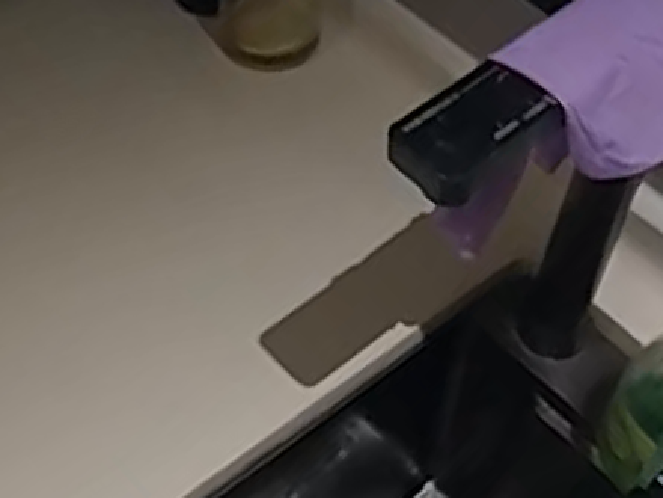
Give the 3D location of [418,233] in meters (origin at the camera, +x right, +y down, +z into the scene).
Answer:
(0.063, -0.011, 0.761)

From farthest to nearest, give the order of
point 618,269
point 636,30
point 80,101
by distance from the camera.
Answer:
1. point 80,101
2. point 618,269
3. point 636,30

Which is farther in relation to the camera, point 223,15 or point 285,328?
point 223,15

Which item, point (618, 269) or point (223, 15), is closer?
point (618, 269)

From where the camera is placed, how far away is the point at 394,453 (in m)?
0.837

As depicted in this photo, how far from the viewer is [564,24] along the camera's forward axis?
0.471m

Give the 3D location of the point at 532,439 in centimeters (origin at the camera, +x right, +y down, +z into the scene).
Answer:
(16.0, 15.1, 83.1)

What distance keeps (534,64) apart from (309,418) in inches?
11.57

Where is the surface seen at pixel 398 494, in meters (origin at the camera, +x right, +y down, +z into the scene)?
(0.056, 0.202, 0.867)

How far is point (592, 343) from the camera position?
73.7cm

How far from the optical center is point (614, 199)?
611 mm

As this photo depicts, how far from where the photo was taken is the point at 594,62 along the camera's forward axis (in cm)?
45.8

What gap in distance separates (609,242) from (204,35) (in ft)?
1.385

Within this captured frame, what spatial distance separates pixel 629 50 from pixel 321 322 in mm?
304

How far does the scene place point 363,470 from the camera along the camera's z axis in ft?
2.657

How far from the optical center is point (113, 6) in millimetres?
915

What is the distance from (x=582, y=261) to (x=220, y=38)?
1.303 feet

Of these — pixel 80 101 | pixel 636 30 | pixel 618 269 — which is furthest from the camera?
pixel 80 101

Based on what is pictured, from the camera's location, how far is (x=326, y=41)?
0.865 meters

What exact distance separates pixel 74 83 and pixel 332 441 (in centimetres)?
36.6

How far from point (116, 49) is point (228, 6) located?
10.0 cm

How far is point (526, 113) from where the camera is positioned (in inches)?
17.54
